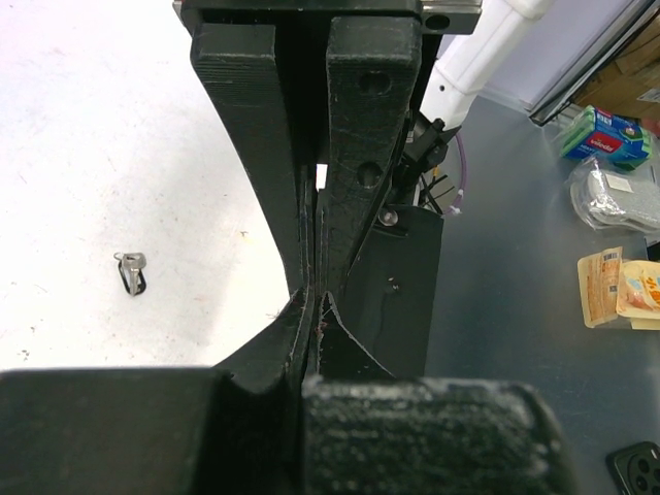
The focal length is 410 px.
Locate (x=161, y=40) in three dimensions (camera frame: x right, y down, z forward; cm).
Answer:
(-26.2, -33.3, 63.2)

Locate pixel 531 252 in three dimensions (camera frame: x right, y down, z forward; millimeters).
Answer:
(316, 0, 625)

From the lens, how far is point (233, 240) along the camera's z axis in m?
0.517

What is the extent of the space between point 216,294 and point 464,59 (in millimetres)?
385

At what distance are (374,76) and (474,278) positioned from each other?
0.528 metres

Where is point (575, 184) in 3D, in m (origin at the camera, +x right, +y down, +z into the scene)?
(0.425, -0.116, 0.688)

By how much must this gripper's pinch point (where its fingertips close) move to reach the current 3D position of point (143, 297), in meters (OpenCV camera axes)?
(-0.205, 0.035, 0.311)

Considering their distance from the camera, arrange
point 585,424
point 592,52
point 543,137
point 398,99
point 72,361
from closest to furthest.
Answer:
point 398,99, point 72,361, point 585,424, point 592,52, point 543,137

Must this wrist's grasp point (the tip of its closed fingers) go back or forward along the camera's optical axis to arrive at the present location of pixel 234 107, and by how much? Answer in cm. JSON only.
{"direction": "back", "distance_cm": 3.9}

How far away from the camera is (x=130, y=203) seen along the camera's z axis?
50.5 cm

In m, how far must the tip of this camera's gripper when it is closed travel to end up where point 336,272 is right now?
0.013

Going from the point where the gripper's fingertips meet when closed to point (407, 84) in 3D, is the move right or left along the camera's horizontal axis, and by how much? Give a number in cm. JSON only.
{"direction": "right", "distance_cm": 2.4}

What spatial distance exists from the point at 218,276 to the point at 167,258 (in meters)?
0.064

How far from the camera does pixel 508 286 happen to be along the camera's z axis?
23.16 inches

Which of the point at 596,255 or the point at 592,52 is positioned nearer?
the point at 596,255

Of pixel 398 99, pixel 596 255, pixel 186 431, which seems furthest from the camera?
pixel 596 255

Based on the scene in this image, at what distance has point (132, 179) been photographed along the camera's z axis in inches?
20.45

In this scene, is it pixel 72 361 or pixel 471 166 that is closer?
pixel 72 361

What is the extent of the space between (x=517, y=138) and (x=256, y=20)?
747mm

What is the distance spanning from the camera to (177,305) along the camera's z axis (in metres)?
0.466

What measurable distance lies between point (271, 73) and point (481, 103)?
75.1cm

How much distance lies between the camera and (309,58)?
107 millimetres

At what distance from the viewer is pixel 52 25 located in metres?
0.595

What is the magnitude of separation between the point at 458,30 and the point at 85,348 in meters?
0.461

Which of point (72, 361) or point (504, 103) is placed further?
point (504, 103)

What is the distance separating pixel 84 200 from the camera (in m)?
0.492

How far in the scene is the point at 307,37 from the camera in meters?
0.101
